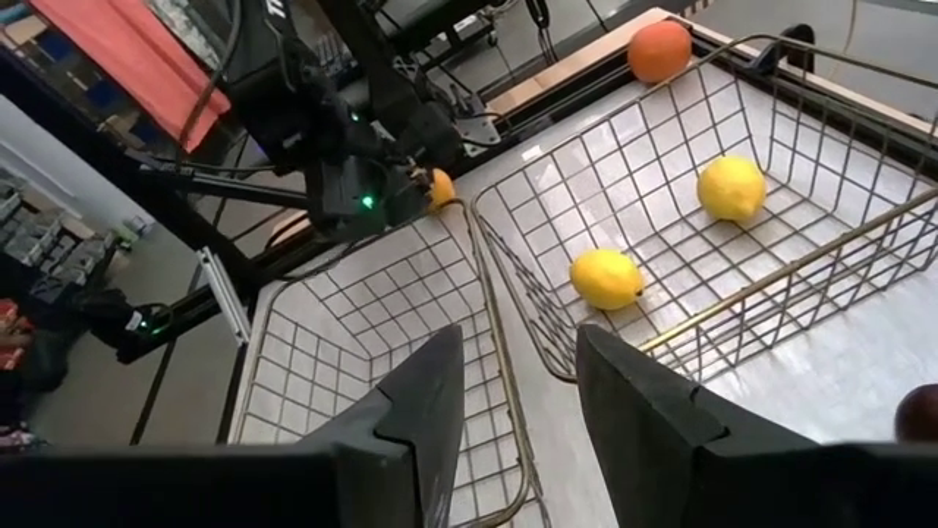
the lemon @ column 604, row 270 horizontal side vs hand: right
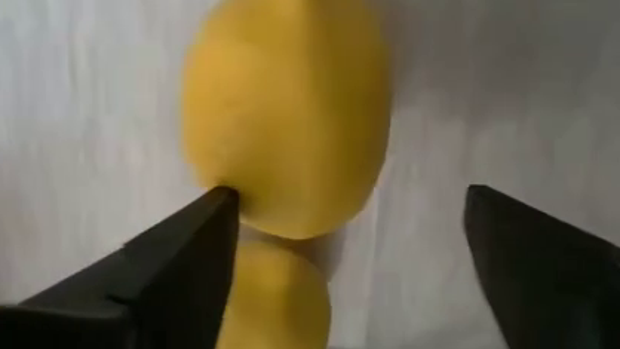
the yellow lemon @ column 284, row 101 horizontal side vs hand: left
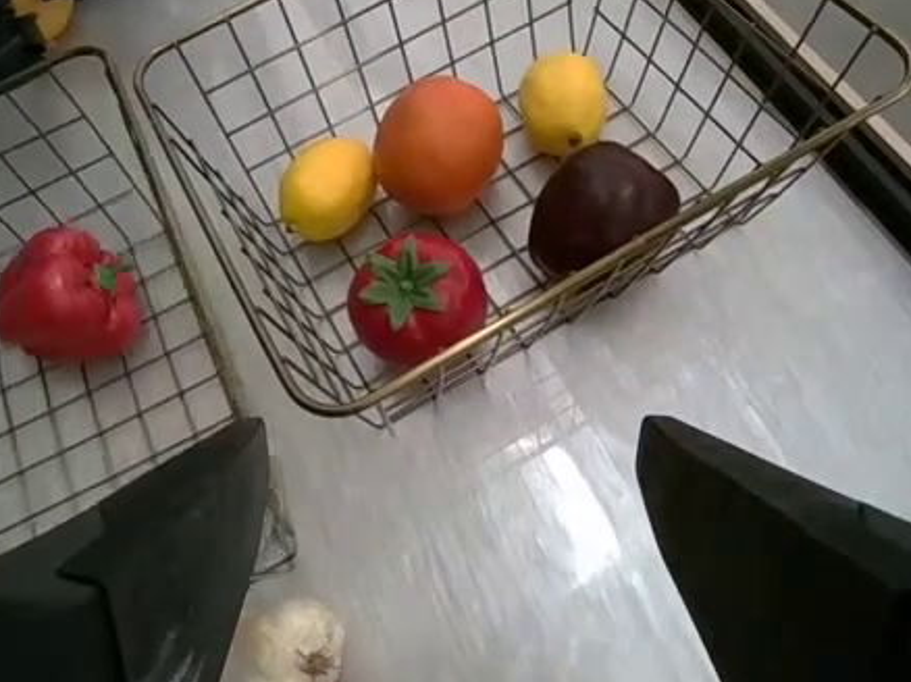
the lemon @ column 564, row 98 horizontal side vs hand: right
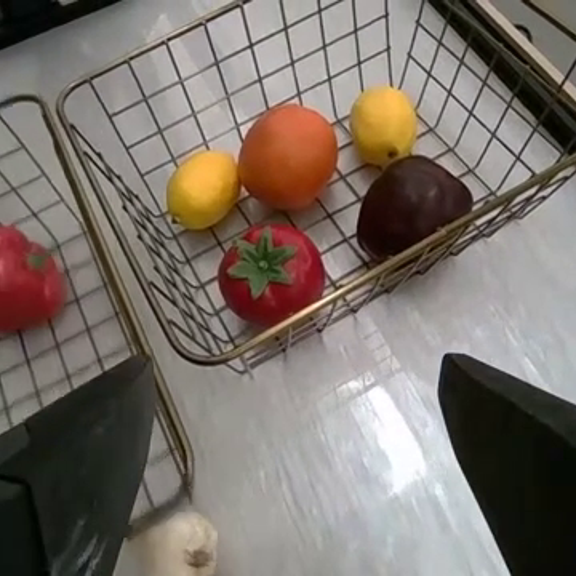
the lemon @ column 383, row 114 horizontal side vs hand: right
